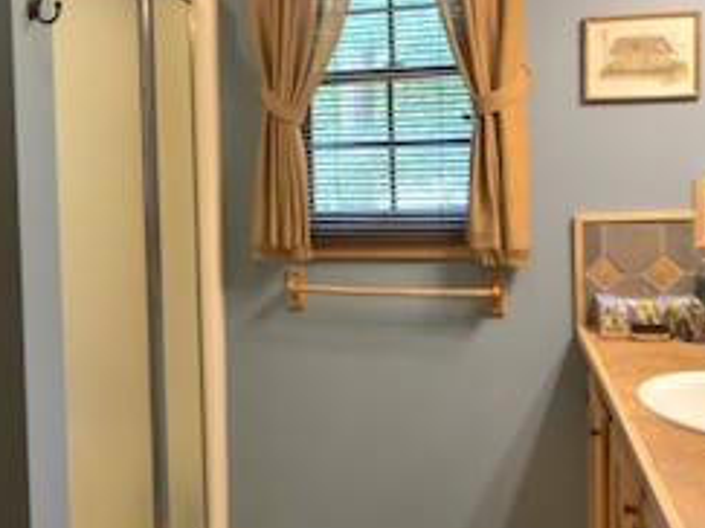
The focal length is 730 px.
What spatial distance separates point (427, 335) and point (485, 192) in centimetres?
50

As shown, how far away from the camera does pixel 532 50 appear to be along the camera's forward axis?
2229mm

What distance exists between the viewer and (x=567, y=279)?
2330mm

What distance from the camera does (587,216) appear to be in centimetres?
228

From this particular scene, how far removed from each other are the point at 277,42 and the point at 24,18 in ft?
3.96

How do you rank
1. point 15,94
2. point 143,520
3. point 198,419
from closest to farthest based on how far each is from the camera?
1. point 15,94
2. point 143,520
3. point 198,419

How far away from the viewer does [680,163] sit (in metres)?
2.25

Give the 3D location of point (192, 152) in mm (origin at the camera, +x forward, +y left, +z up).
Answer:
(2290, 527, 371)

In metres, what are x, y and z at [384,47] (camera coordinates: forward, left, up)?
(2.29, -0.09, 0.70)

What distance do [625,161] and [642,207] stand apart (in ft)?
0.48

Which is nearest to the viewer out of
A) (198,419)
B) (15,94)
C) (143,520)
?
(15,94)

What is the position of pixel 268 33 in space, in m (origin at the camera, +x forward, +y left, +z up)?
(2.23, 0.28, 0.74)

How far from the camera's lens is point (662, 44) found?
2.18m

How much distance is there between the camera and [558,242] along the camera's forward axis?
231cm

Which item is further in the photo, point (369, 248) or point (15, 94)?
point (369, 248)

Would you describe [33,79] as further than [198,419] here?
No

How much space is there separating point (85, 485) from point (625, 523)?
1.21 m

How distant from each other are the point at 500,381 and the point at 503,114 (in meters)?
0.83

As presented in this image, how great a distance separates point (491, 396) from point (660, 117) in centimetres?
98

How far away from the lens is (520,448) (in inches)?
95.3

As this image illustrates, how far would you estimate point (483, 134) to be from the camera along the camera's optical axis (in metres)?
2.21

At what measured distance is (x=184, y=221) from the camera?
2248 mm
